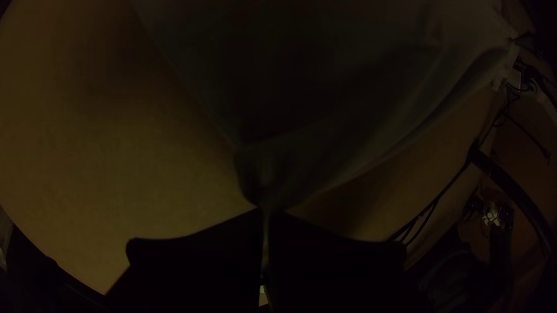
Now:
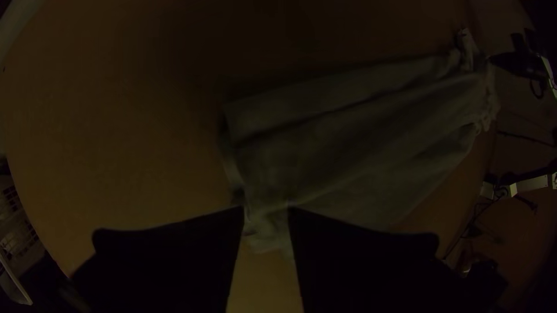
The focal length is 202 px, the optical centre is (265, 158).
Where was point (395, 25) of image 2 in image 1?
out of view
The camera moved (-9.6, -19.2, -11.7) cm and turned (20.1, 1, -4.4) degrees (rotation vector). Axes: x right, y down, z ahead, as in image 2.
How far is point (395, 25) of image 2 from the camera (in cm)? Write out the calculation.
Same point in image 1: out of view, so can't triangulate
Depth by eye ≈ 15.7 cm
